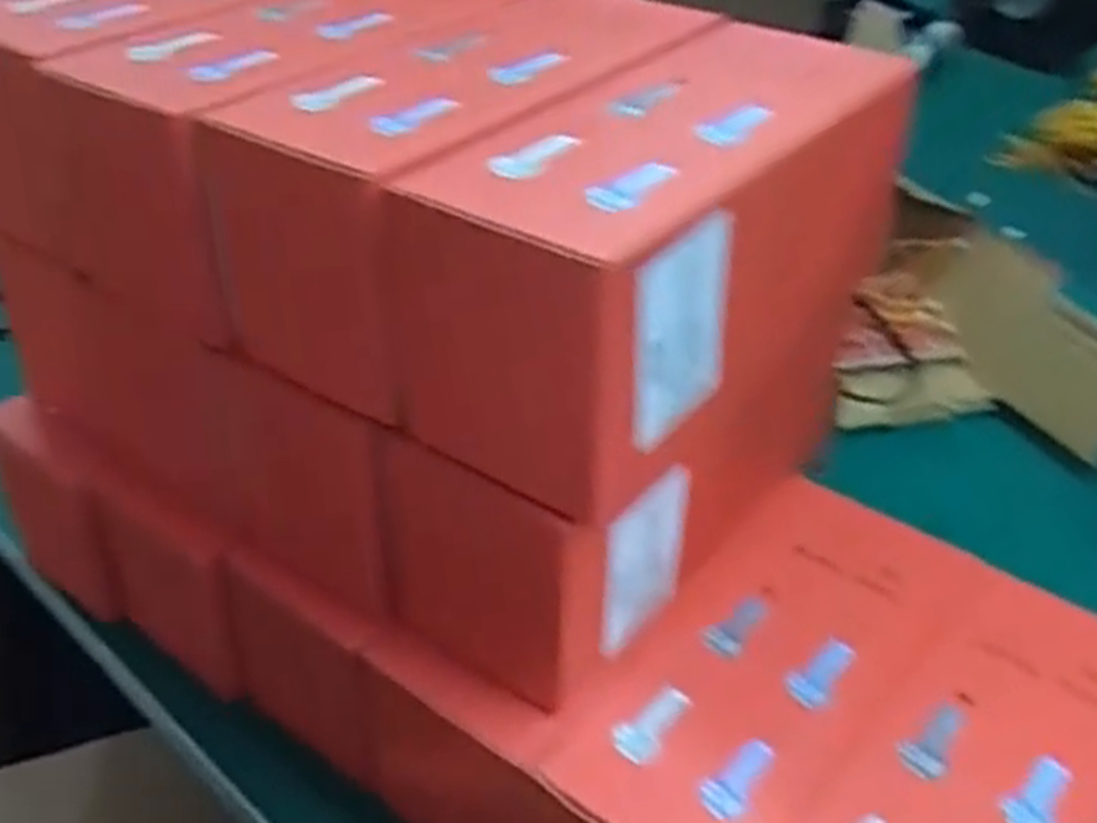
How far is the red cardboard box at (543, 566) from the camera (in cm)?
38.6
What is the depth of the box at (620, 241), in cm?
35.4
